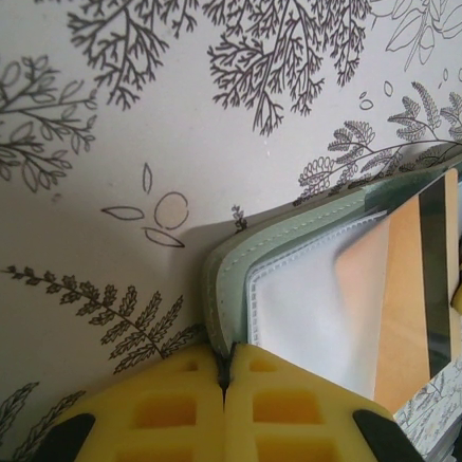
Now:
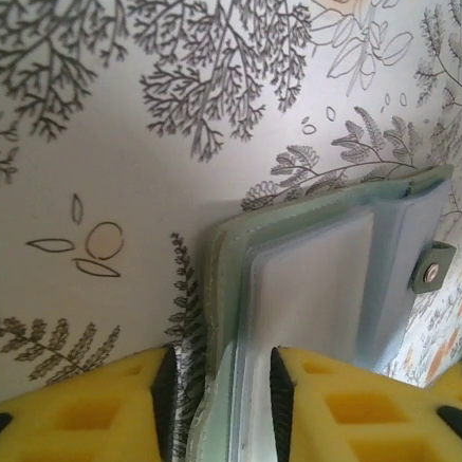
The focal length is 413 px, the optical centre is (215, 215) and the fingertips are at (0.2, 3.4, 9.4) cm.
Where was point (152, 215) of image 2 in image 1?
[215, 187]
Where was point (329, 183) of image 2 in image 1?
[384, 161]
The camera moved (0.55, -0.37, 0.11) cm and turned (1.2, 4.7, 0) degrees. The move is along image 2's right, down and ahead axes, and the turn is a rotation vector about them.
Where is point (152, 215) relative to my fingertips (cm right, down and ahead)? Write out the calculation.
Same point in image 1: (215, 187)
Lens distortion: small
Corrected for the turn = (215, 187) rotated by (-1.2, -4.7, 0) degrees = (181, 196)
Disparity in x = 181 - 152 = 29 px
Pixels from centre = 181 - 215 = -34 px
Depth = (focal length * move right - pixels from centre * move ahead) / disparity = (413 * 0.55 - (-34) * 0.11) / 29 = (227.15 - (-3.74)) / 29 = 230.89 / 29 = 8.0 cm
Right of the camera = (x - centre x) * depth / focal length = (152 - 215) * 8.0 / 413 = -1.2 cm
Down from the camera = (y - centre y) * depth / focal length = (215 - 215) * 8.0 / 413 = 0.0 cm
Offset = (right, down, depth) - fingertips = (-1.2, 0.0, 8.0) - (0.2, 3.4, 9.4) = (-1.4, -3.4, -1.4) cm
Between the fingers? no
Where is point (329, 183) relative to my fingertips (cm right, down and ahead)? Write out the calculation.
Same point in image 1: (384, 161)
Lens distortion: small, but the parallax is too slight for a reliable depth
Depth: about 12.3 cm
Right of the camera = (x - centre x) * depth / focal length = (329 - 215) * 12.3 / 413 = 3.4 cm
Down from the camera = (y - centre y) * depth / focal length = (183 - 215) * 12.3 / 413 = -1.0 cm
Offset = (right, down, depth) - fingertips = (3.4, -1.0, 12.3) - (0.2, 3.4, 9.4) = (3.2, -4.4, 2.9) cm
Between the fingers? no
